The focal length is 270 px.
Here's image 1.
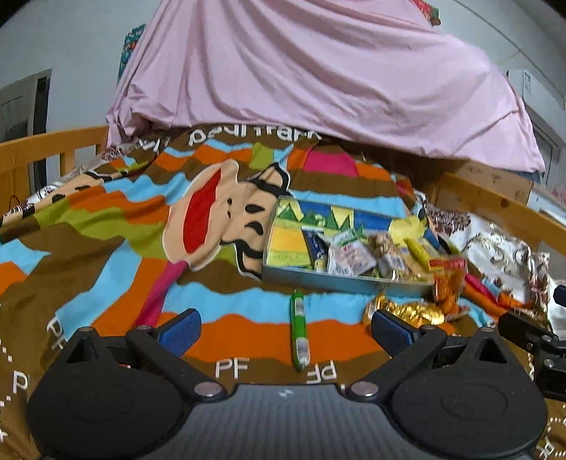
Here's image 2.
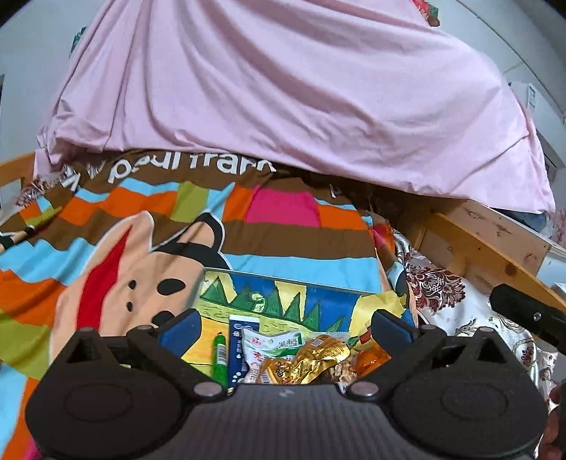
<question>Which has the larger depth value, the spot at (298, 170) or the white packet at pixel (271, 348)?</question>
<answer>The spot at (298, 170)</answer>
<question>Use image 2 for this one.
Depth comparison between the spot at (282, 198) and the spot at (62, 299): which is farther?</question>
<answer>The spot at (282, 198)</answer>
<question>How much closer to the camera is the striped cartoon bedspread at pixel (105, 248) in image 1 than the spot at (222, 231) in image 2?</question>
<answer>18.2 centimeters</answer>
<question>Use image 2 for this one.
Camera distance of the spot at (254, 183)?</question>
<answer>53.5 centimeters</answer>
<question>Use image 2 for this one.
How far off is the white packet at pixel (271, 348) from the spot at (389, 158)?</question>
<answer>48.1 centimeters</answer>
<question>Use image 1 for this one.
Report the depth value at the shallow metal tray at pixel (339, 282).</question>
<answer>37.8 centimeters</answer>
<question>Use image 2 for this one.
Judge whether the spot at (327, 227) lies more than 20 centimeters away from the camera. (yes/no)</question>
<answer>Yes</answer>
